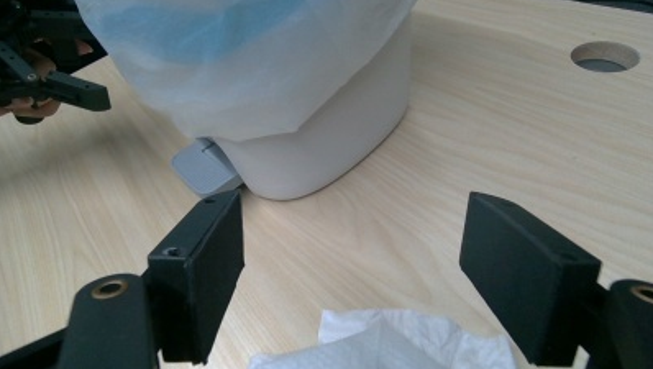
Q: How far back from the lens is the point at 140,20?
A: roughly 6.4 inches
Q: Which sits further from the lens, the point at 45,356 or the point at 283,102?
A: the point at 283,102
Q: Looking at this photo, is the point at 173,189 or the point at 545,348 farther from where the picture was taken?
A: the point at 173,189
